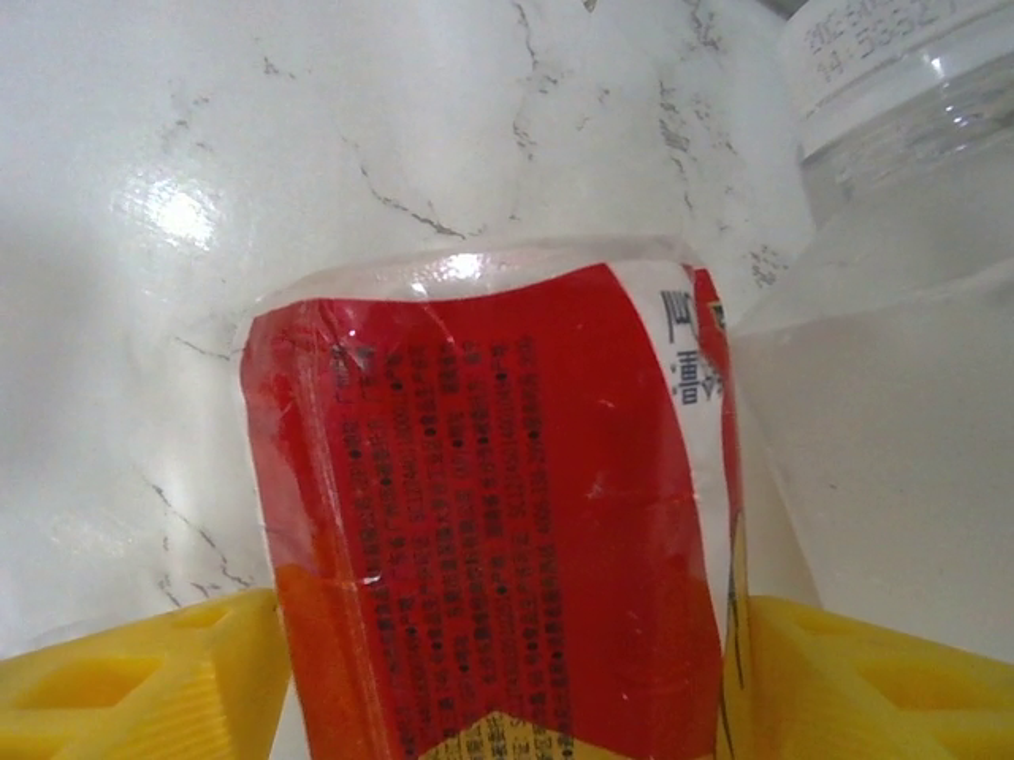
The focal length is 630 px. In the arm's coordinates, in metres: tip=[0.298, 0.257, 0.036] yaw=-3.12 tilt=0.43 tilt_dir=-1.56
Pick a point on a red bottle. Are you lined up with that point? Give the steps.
Red bottle: at (491, 539)
Going straight down, the gripper lands at: (510, 625)
Error right in the image ≈ -0.003 m
Error up in the image ≈ 0.020 m
Image right, in the arm's axes = (cos(yaw), sin(yaw)) = (cos(-3.12), sin(-3.12)) = (-1.000, -0.022)
Image up, in the arm's axes = (-sin(yaw), cos(yaw)) = (0.022, -1.000)
Move = error right · image right + error up · image up = -0.003 · (-1.000, -0.022) + 0.020 · (0.022, -1.000) = (0.003, -0.020) m
Target = tip + move = (0.298, 0.257) + (0.003, -0.020) = (0.301, 0.237) m
Length of the move = √(0.003² + (-0.020)²) = 0.02022 m
Lined up (within 0.02 m)? 0.02022 ≥ 0.02, so no
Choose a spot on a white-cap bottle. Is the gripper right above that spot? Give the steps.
White-cap bottle: at (903, 349)
Going straight down, the gripper lands at: (510, 625)
Error right in the image ≈ 0.073 m
Error up in the image ≈ 0.043 m
Image right, in the arm's axes = (cos(yaw), sin(yaw)) = (cos(-3.12), sin(-3.12)) = (-1.000, -0.022)
Image up, in the arm's axes = (-sin(yaw), cos(yaw)) = (0.022, -1.000)
Move = error right · image right + error up · image up = 0.073 · (-1.000, -0.022) + 0.043 · (0.022, -1.000) = (-0.072, -0.045) m
Target = tip + move = (0.298, 0.257) + (-0.072, -0.045) = (0.226, 0.212) m
Length of the move = √((-0.072)² + (-0.045)²) = 0.085 m
Lined up (within 0.02 m)? 0.085 ≥ 0.02, so no
